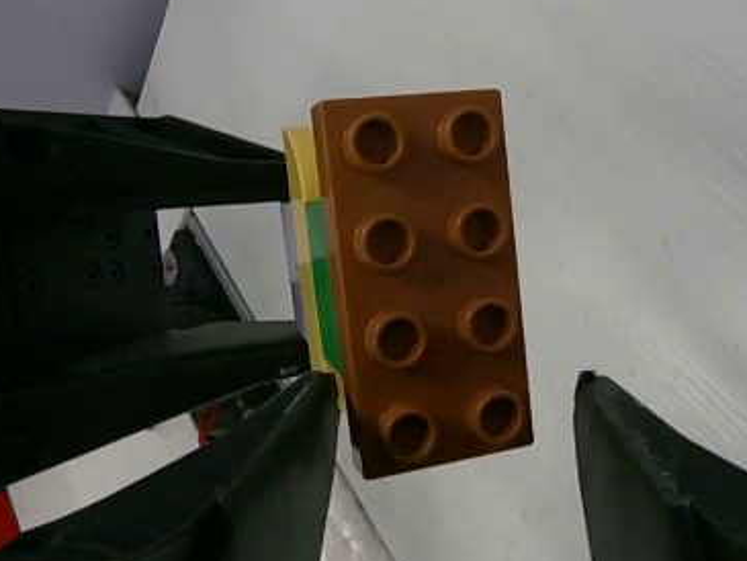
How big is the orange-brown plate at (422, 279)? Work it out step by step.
Actual span ~ 6.1 cm
Opposite edges: (404, 94), (443, 462)
Span in pixels = sqrt((443 - 404)**2 + (462 - 94)**2) = 370 px
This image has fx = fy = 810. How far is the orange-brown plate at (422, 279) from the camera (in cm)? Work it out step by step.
Depth = focal length * actual span / span in pixels = 810 * 6.1 / 370 = 13.4 cm
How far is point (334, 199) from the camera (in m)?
0.131
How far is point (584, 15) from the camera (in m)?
0.373
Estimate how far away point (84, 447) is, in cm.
16.9
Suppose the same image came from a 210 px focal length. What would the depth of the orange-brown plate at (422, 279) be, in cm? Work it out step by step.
Depth = focal length * actual span / span in pixels = 210 * 6.1 / 370 = 3.5 cm
